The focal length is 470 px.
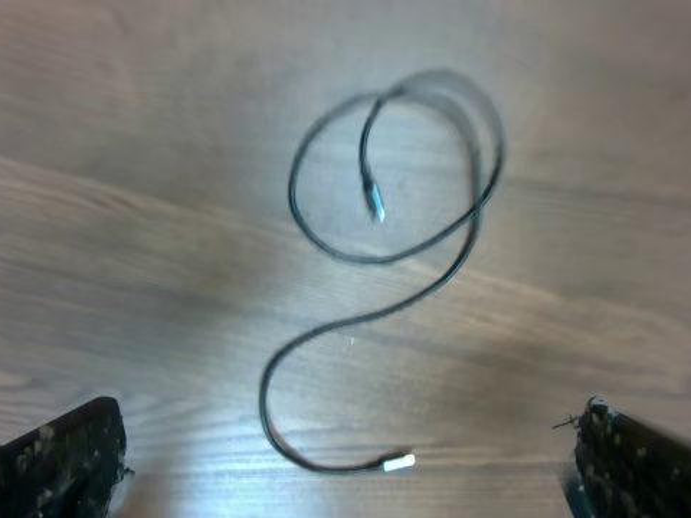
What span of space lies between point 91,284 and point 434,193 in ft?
0.949

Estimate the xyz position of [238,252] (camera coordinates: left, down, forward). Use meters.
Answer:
(0.088, -0.005, 0.385)

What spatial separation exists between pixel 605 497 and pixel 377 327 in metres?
0.331

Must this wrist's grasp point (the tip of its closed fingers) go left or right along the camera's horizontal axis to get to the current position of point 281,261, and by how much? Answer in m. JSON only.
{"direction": "left", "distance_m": 0.054}

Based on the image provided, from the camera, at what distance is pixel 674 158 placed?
443 mm

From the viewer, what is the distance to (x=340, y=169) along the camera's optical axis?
39.0cm

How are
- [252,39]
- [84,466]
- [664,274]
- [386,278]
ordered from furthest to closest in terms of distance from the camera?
[664,274]
[386,278]
[252,39]
[84,466]

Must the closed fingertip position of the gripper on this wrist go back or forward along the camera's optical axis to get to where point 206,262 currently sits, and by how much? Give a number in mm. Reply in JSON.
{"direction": "forward", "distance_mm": 287}

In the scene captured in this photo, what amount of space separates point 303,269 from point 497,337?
0.194 meters

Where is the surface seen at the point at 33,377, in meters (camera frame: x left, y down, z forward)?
(0.247, 0.094, 0.372)

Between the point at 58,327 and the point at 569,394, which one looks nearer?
the point at 58,327

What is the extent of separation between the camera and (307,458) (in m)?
0.421

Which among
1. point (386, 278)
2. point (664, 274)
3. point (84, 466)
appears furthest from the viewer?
point (664, 274)

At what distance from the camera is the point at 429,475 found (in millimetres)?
445

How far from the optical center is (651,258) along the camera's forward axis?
454 millimetres

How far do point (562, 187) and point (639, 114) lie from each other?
103mm

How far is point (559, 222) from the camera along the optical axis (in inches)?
16.97

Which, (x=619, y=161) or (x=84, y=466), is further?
(x=619, y=161)

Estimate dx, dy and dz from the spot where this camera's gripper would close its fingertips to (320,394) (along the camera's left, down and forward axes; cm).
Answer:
(2.3, 8.6, 31.9)

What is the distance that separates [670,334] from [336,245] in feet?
1.185

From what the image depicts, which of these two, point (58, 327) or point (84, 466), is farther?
point (58, 327)

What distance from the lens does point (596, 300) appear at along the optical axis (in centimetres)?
45.0

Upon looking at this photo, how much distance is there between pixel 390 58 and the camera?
384mm

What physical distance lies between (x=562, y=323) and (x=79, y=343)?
42.7 cm

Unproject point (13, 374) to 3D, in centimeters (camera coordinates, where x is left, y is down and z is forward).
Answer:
(26.1, 9.1, 36.9)

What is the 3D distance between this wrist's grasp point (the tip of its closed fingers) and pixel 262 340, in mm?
314

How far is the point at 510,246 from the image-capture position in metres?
0.426
